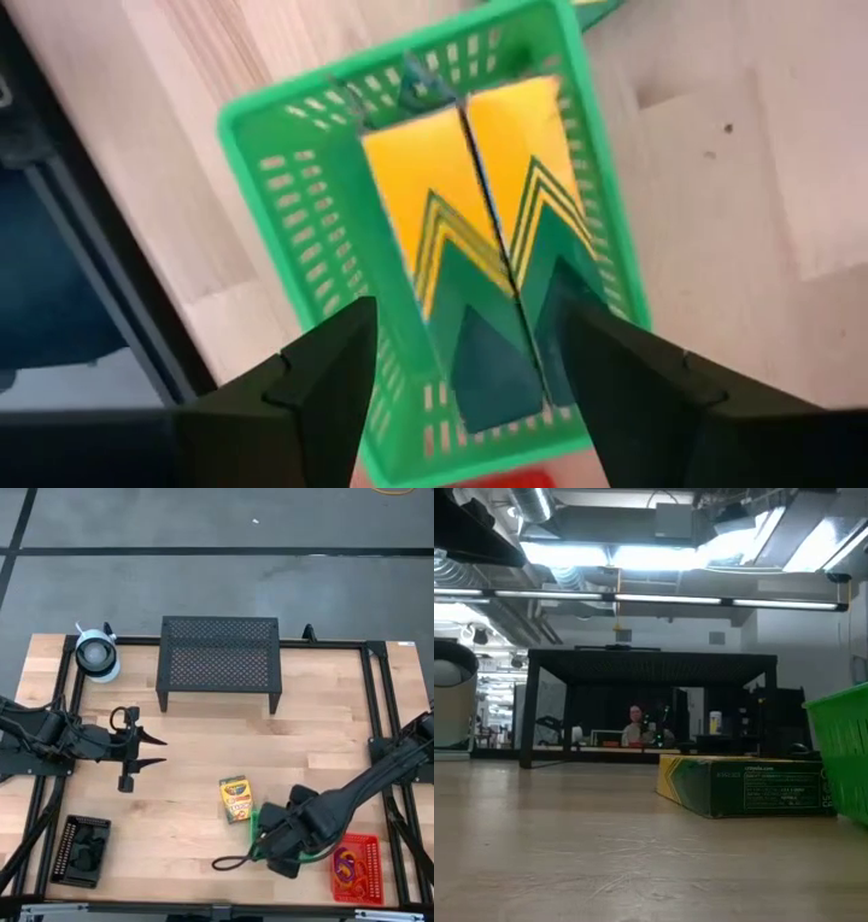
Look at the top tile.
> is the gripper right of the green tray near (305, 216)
yes
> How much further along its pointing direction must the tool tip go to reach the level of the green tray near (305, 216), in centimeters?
5.5
